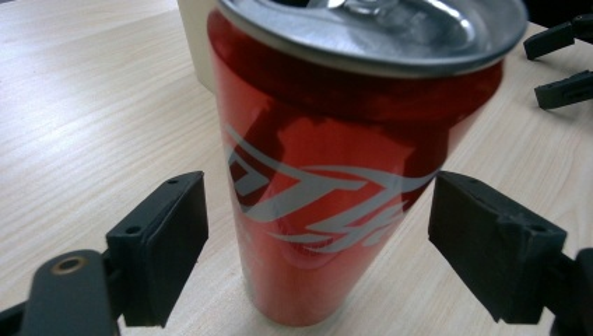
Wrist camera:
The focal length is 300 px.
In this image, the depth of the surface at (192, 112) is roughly 24 centimeters.
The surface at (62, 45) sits 29 centimeters from the camera.
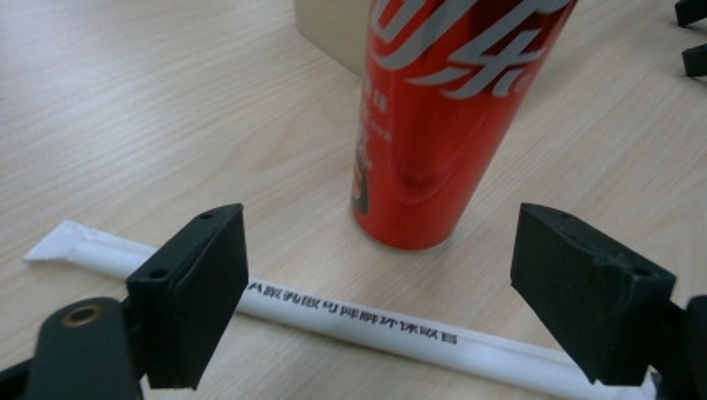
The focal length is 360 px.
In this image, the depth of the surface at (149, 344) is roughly 7 centimeters.
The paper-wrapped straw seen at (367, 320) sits 15 centimeters from the camera.
